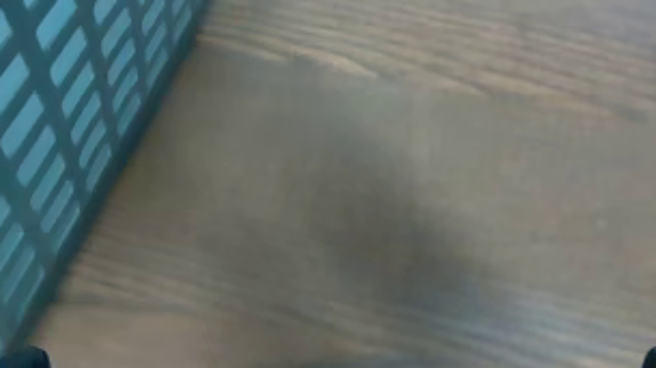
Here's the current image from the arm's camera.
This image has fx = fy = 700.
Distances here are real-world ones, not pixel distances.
How far are the spot at pixel x=18, y=59 and the spot at pixel x=214, y=265 from each other? Answer in a sentence.
From the spot at pixel x=18, y=59 to the spot at pixel x=214, y=265 it is 17.7 cm.
Which is farther out, the spot at pixel x=360, y=1 or the spot at pixel x=18, y=59? Answer in a sentence.
Of the spot at pixel x=360, y=1 and the spot at pixel x=18, y=59, the camera is farther from the spot at pixel x=360, y=1.
Find the distance between the spot at pixel x=461, y=211 and the spot at pixel x=474, y=147. Answer in a sentence.
The real-world distance between the spot at pixel x=461, y=211 and the spot at pixel x=474, y=147 is approximately 4.8 cm.
